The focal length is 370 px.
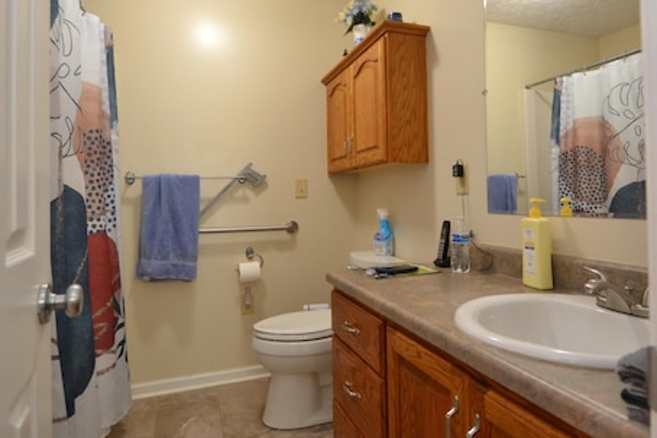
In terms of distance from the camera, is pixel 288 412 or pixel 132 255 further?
pixel 132 255

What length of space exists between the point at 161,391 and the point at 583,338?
2.19 m

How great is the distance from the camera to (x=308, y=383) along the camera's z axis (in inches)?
73.8

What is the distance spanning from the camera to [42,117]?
0.66 meters

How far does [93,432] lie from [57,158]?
39.1 inches

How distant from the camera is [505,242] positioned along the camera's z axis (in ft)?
4.25

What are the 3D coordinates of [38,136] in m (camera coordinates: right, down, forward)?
(-0.49, -0.14, 0.64)

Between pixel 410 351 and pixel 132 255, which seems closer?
pixel 410 351

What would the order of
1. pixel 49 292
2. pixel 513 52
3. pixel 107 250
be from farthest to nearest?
1. pixel 107 250
2. pixel 513 52
3. pixel 49 292

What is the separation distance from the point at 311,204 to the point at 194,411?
1.33 m

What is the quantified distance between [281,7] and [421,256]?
1.83 meters

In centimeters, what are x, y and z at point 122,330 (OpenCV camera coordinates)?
(-95, 50, 178)

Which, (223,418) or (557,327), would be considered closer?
(557,327)

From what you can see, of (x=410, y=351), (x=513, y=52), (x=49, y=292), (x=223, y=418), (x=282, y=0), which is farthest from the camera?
(x=282, y=0)

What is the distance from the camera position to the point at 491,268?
1329 mm

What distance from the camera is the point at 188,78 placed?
2199 mm

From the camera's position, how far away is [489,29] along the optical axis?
1.28 metres

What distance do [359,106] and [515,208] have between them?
3.12ft

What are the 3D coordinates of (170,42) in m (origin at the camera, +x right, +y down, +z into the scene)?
(-0.94, -1.06, 2.16)

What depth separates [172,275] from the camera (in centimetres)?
216

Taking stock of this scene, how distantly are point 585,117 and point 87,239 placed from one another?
172 centimetres

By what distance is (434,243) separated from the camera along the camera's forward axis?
170 cm

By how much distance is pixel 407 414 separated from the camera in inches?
38.0
